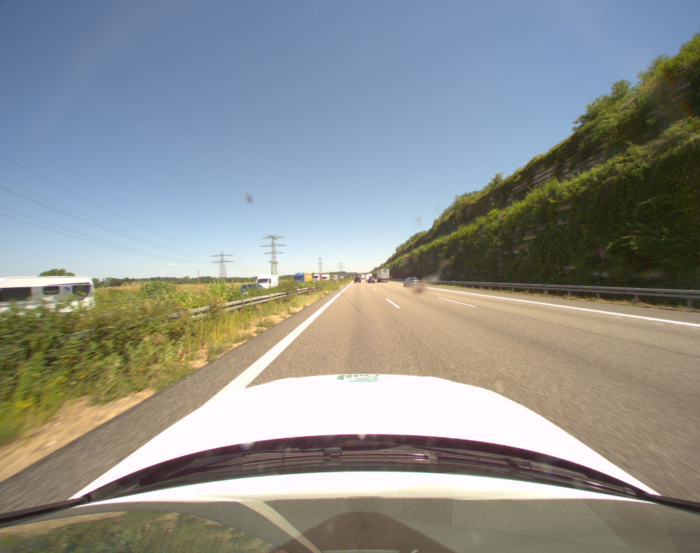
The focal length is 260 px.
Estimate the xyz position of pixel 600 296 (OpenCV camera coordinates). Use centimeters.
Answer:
(1534, 132, 1633)

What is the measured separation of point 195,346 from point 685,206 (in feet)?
72.9

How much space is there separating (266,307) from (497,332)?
28.3 feet

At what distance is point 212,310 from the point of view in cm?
781

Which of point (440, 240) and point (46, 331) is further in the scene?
point (440, 240)

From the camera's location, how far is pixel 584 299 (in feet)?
49.2

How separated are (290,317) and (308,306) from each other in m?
3.83

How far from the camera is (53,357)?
3461mm

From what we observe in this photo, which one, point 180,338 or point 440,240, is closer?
point 180,338

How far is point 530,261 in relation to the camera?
24.2 meters

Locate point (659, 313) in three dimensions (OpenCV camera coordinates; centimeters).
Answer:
(1127, 140, 969)

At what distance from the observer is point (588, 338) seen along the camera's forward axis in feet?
19.9

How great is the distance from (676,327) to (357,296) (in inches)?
662

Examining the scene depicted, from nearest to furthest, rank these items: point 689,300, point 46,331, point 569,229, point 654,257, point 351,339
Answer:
point 46,331, point 351,339, point 689,300, point 654,257, point 569,229

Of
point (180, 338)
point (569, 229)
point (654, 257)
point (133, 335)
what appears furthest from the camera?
point (569, 229)

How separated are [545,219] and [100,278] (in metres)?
34.9

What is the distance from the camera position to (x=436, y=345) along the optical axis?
5.82 meters

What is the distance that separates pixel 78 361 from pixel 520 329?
30.6ft

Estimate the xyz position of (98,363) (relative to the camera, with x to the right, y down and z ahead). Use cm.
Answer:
(-408, 138, 418)

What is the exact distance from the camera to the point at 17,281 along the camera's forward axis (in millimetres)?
13850

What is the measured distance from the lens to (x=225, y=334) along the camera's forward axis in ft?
22.0

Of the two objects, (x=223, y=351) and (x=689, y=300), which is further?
(x=689, y=300)

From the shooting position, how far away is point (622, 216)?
16.7 m
